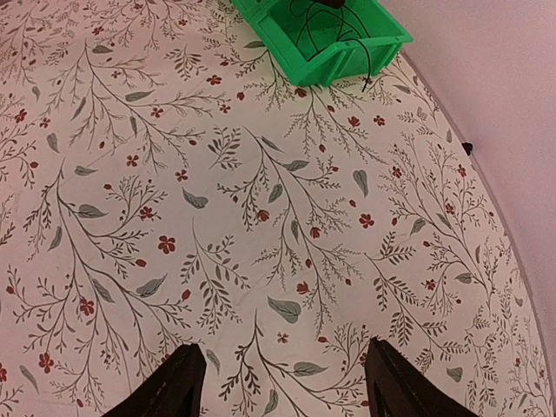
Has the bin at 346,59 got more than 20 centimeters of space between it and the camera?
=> yes
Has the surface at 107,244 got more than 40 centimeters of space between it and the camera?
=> no
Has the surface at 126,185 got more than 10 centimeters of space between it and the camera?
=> yes
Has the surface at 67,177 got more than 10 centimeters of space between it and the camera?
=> yes
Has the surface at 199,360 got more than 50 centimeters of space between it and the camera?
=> no
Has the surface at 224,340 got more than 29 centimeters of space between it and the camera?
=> no
